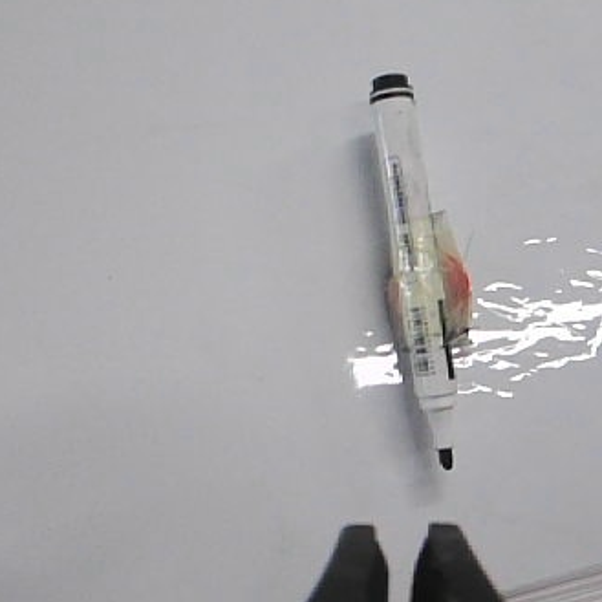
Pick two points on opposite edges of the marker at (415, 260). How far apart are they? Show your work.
Actual span ≈ 12.9 cm
Endpoints: (394, 73), (437, 453)
Span in the image = √((437 - 394)² + (453 - 73)²) = 382 px
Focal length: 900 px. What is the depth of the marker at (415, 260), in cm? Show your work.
Depth = focal length × actual span / span in the image = 900 × 12.9 / 382 = 30.4 cm
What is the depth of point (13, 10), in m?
0.314
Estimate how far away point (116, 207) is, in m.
0.315
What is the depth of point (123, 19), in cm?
31.8
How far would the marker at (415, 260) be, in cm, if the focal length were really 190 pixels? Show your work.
Depth = focal length × actual span / span in the image = 190 × 12.9 / 382 = 6.4 cm
